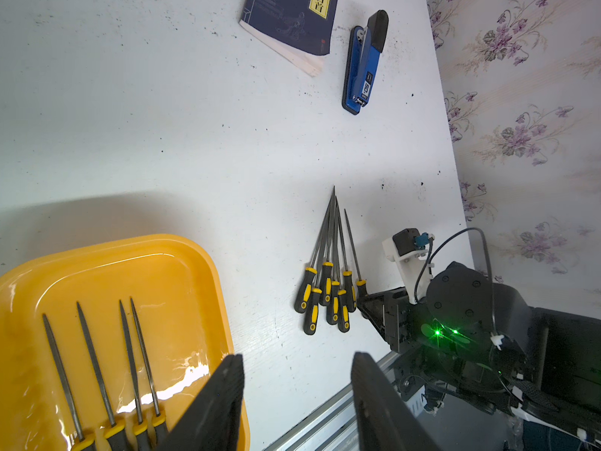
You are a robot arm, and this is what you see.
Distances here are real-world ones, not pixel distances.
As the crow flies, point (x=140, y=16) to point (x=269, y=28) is 0.159 m.
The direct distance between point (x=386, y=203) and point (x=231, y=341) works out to 0.361 m.
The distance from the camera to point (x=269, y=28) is 0.355 m.
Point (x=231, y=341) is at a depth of 0.251 m.
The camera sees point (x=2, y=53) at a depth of 0.226 m.
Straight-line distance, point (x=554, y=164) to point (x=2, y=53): 0.880 m.
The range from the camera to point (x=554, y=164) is 0.546 m.
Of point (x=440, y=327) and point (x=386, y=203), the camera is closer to point (x=440, y=327).
